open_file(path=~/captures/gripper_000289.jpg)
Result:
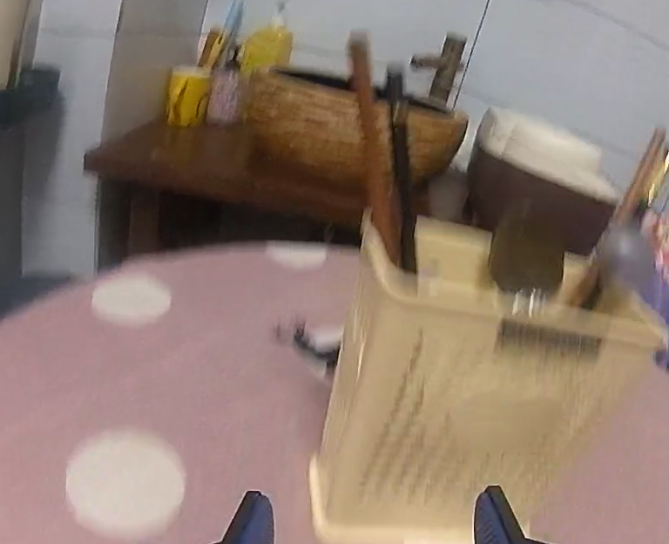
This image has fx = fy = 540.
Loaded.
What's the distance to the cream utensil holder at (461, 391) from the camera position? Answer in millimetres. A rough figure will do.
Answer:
210 mm
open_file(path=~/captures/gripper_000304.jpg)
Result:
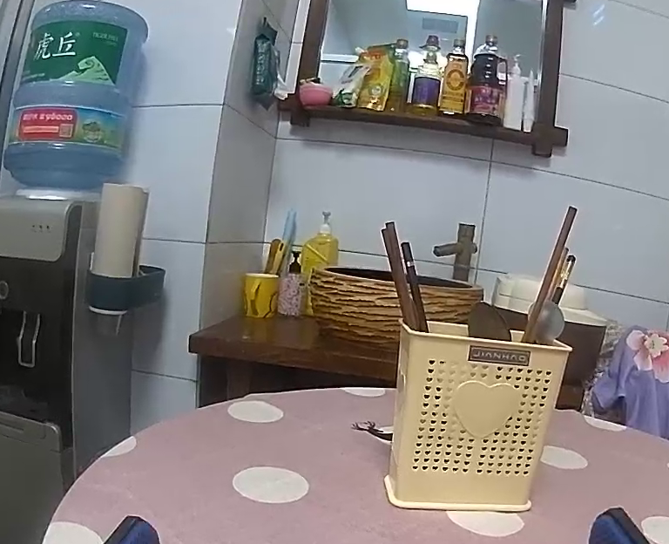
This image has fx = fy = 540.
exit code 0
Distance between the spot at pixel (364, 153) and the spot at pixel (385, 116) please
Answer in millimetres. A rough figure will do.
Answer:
129 mm
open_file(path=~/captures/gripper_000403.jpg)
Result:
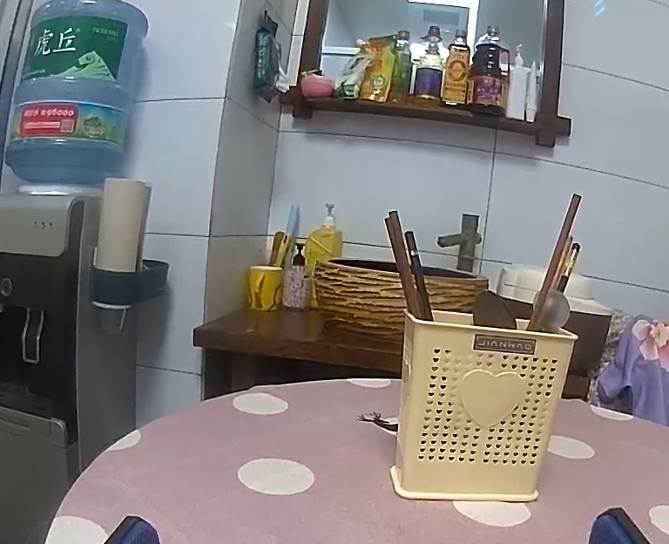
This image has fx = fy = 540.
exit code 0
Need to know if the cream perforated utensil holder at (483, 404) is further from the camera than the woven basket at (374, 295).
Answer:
no
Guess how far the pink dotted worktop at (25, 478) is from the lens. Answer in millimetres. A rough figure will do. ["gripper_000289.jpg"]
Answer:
240 mm
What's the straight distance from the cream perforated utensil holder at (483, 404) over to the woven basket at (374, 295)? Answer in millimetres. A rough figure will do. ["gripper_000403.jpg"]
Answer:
616 mm
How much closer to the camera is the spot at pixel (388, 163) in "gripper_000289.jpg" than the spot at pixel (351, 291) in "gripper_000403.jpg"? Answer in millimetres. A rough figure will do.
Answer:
812 mm
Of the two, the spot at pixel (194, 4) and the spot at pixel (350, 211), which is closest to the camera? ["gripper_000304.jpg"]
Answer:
the spot at pixel (194, 4)
